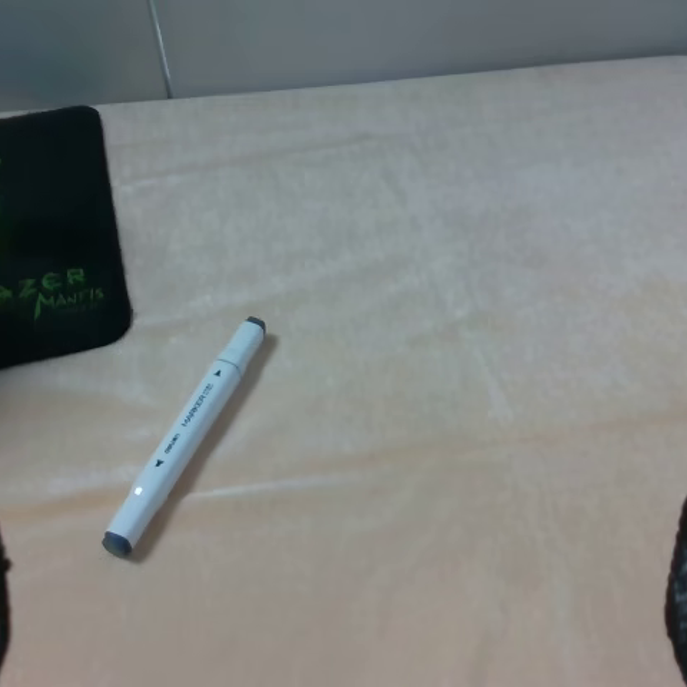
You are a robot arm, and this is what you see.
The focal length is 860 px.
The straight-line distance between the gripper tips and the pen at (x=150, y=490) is 298 millimeters.
